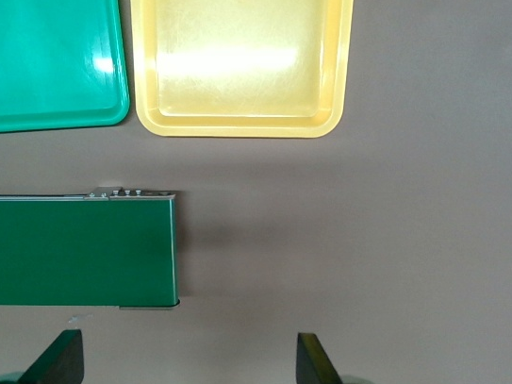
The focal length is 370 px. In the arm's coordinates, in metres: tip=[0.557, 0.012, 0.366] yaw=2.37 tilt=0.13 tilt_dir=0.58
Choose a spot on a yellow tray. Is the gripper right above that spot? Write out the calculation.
Yellow tray: at (239, 58)
Going straight down, the gripper lands at: (214, 188)
Gap right in the image: about 0.034 m
Gap up in the image: about 0.174 m
Image right, in the arm's axes = (cos(yaw), sin(yaw)) = (cos(2.37), sin(2.37)) = (-0.717, 0.697)
Image up, in the arm's axes = (-sin(yaw), cos(yaw)) = (-0.697, -0.717)
Move = gap right * image right + gap up * image up = 0.034 * (-0.717, 0.697) + 0.174 * (-0.697, -0.717) = (-0.146, -0.101) m
New position = tip + move = (0.557, 0.012) + (-0.146, -0.101) = (0.411, -0.089) m
Length of the move = sqrt((-0.146)^2 + (-0.101)^2) = 0.178 m
Lined up (within 0.02 m)? 0.178 >= 0.02, so no
